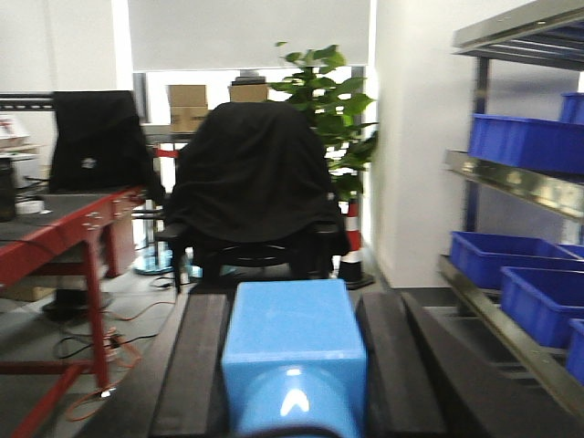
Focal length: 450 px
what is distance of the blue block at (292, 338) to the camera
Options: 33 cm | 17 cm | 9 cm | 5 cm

9 cm

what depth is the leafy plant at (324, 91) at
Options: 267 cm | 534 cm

267 cm

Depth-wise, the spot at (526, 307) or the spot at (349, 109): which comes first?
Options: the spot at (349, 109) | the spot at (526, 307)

the spot at (526, 307)

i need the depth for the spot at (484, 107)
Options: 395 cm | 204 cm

204 cm

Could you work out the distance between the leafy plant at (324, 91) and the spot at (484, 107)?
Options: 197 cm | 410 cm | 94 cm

94 cm

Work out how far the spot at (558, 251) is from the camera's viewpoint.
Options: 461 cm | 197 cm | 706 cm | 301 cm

197 cm

